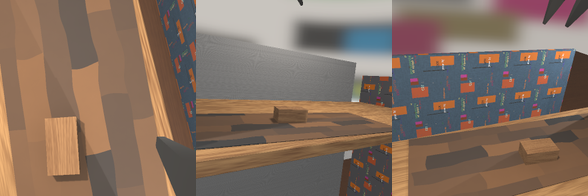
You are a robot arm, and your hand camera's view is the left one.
[INFO] the block at pixel (62, 146) camera range (mm): 446
[INFO] point (35, 6) distance to camera (mm): 517
[INFO] depth offset point (191, 34) relative to point (129, 2) (mm): 658
[INFO] point-to-point distance point (42, 66)–the block at pixel (62, 146) (mm): 149
[INFO] sensor-to-point (42, 66) distance (mm): 501
[INFO] 3D distance between point (129, 2) and point (35, 6) (mm): 168
[INFO] true distance point (43, 157) to point (86, 180) (mm): 82
